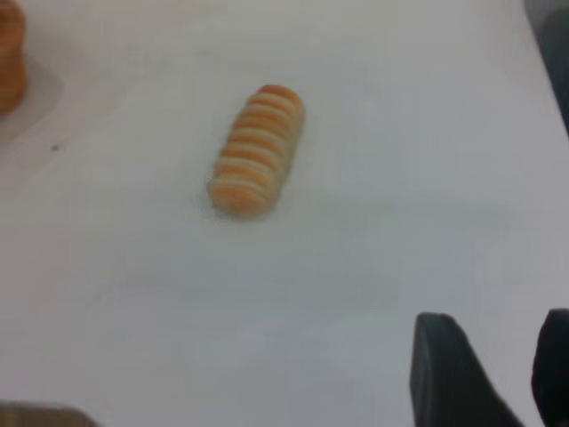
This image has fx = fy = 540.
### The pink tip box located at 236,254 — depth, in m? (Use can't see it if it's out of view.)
can't see it

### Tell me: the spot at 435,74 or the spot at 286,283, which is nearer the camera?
spot at 286,283

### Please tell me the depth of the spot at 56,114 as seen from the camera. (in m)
0.55

